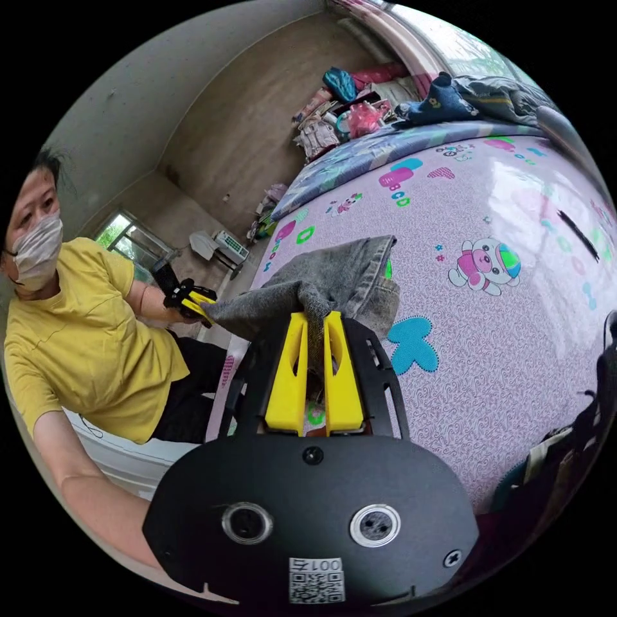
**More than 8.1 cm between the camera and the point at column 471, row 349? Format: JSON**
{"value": true}

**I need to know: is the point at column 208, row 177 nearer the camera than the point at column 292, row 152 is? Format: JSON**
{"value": false}

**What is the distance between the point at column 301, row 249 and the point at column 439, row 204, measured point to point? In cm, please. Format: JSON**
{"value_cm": 44.2}

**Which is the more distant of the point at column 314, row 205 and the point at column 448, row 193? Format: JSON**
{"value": "point at column 314, row 205"}

